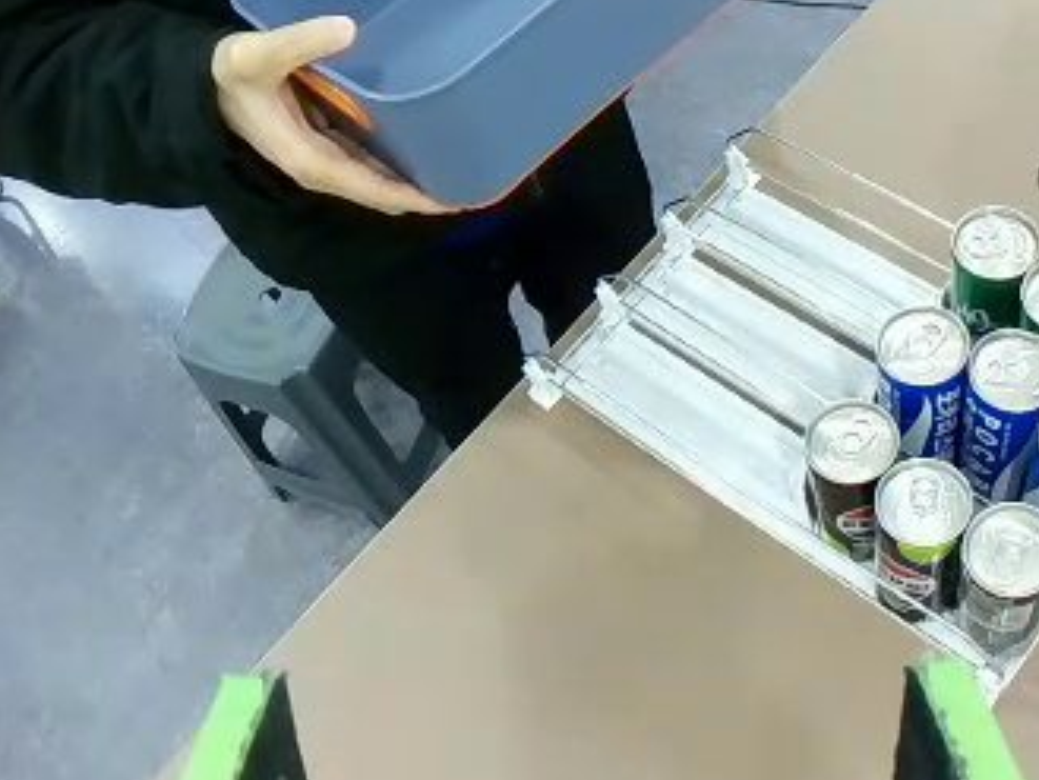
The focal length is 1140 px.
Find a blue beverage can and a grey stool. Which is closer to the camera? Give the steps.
Blue beverage can: pixel (923, 342), depth ≈ 60.0 cm
Grey stool: pixel (263, 355), depth ≈ 148.3 cm
Depths: 60.0 < 148.3
Answer: blue beverage can
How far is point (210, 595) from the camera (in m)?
1.779
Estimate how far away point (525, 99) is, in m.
0.557
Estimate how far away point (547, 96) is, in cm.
56.7
